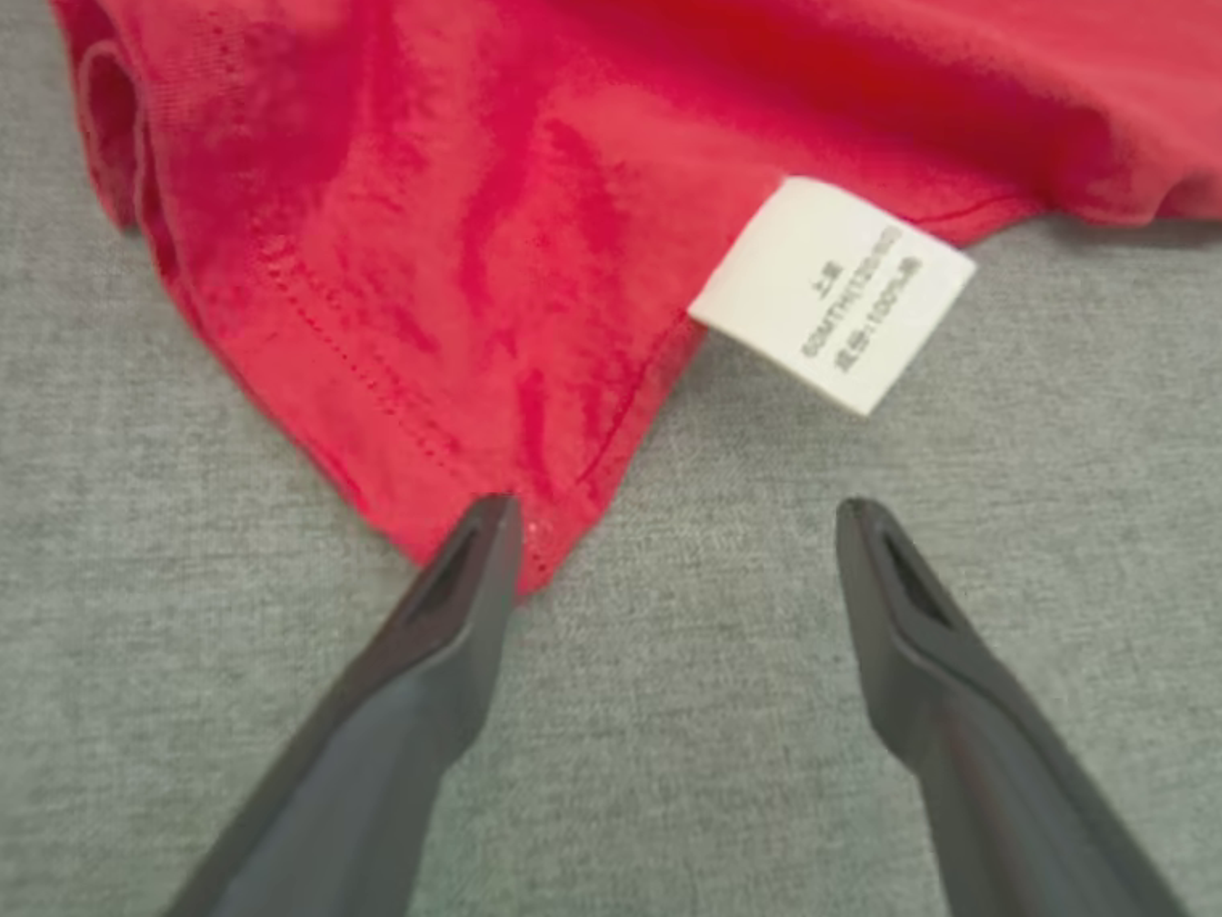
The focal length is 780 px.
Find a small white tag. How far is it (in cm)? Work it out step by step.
Pixel: (832, 295)
Edges: (743, 233), (925, 345)
Span in the image = sqrt((925 - 743)^2 + (345 - 233)^2) = 214 px
True span: about 3.0 cm
Distance = focal length * true span / span in the image = 780 * 3.0 / 214 = 10.9 cm
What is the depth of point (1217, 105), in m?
0.168
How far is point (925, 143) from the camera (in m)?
0.159
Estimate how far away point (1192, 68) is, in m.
0.191
